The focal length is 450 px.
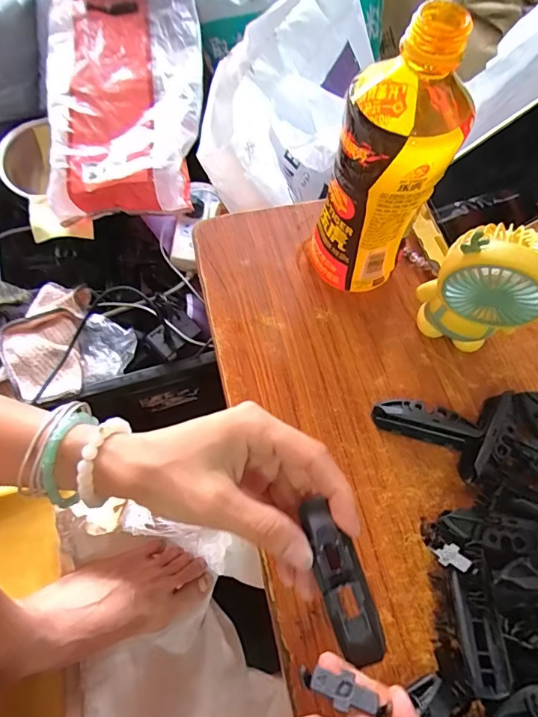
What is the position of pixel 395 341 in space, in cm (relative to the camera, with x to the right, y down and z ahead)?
(9.8, -1.4, 34.9)

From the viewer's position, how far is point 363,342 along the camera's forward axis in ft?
1.139

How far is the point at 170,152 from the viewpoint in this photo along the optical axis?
0.633m

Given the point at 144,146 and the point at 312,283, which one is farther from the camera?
the point at 144,146

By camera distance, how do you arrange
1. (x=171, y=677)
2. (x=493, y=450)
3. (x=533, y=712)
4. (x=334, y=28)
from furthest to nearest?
(x=334, y=28), (x=171, y=677), (x=493, y=450), (x=533, y=712)

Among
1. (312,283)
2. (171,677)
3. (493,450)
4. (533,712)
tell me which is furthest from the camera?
(171,677)

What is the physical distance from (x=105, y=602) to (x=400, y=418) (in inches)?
12.51

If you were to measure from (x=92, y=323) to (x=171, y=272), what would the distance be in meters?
0.156

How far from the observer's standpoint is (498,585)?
26.2 cm

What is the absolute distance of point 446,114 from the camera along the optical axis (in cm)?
27.1

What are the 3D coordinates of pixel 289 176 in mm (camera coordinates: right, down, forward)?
(28, -249, 602)

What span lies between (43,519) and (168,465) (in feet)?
1.079

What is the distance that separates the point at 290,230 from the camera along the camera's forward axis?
0.383 metres

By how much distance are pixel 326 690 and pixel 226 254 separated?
0.952 feet

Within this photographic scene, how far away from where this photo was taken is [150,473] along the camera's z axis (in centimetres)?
22.3

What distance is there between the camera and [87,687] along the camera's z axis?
0.418m

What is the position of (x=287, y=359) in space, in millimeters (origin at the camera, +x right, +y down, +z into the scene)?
(14, 1, 336)

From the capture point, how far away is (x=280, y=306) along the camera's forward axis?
355 mm

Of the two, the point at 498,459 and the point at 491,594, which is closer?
the point at 491,594

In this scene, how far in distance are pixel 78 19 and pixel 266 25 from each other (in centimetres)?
40.5

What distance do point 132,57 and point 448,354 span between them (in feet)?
2.329

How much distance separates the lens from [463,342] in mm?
345

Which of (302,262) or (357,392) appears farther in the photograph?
(302,262)
